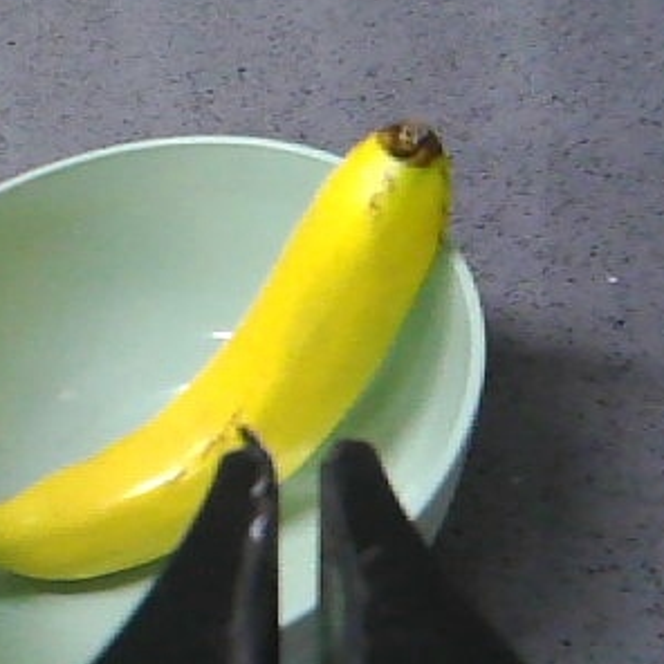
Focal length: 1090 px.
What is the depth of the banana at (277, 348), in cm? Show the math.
Physical size ≈ 16.8 cm
Opposite edges: (10, 571), (449, 205)
Size in pixels = √((449 - 10)² + (571 - 205)²) = 572 px
Distance = focal length × physical size / size in pixels = 1090 × 16.8 / 572 = 32.0 cm
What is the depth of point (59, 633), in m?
0.33
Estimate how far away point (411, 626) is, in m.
0.08
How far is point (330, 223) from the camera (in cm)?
30.8
